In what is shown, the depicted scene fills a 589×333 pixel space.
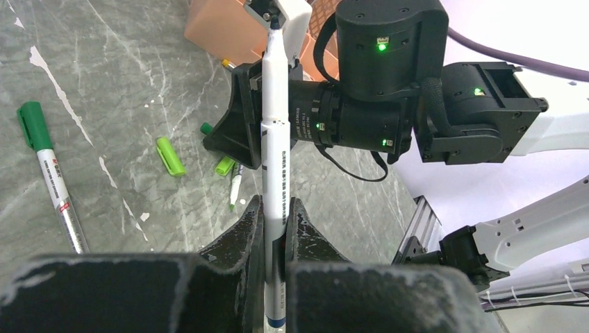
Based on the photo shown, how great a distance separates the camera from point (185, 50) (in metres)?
0.394

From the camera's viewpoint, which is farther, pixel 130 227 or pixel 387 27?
pixel 130 227

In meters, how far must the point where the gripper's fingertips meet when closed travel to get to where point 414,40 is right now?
0.136

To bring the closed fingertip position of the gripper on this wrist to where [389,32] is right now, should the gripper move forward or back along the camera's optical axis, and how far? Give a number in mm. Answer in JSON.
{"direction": "forward", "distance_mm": 31}

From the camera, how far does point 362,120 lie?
0.795 ft

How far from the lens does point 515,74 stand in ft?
0.779

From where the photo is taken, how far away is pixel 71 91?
0.264m

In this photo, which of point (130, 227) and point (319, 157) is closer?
point (130, 227)

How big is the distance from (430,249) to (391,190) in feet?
0.519

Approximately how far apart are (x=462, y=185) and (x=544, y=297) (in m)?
0.296

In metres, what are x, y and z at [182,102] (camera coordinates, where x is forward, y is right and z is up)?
(0.351, -0.131, 0.078)

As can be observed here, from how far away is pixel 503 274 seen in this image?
435 millimetres

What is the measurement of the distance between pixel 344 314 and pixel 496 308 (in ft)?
2.953

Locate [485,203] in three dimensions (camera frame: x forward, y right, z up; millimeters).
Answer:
(711, 458, -84)

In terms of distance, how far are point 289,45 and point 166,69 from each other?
0.174 m

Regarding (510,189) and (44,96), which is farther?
(510,189)

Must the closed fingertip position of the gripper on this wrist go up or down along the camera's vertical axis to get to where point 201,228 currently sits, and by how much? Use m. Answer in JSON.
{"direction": "down", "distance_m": 0.042}

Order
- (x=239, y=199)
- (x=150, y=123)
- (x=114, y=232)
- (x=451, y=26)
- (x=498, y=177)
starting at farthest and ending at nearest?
(x=498, y=177) > (x=451, y=26) > (x=239, y=199) > (x=150, y=123) > (x=114, y=232)

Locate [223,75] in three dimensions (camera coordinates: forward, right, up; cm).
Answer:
(42.6, -10.0, 13.3)

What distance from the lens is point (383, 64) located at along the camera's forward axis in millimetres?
196

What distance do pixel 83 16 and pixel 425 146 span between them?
0.357 meters

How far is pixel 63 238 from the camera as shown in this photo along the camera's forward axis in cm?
21.3

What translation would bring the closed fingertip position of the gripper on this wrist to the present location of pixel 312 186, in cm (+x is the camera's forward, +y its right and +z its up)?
(31.0, 3.5, -1.0)

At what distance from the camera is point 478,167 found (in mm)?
694

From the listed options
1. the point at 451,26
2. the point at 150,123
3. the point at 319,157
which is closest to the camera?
the point at 150,123

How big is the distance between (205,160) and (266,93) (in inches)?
9.77

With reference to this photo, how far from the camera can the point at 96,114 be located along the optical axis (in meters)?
0.271
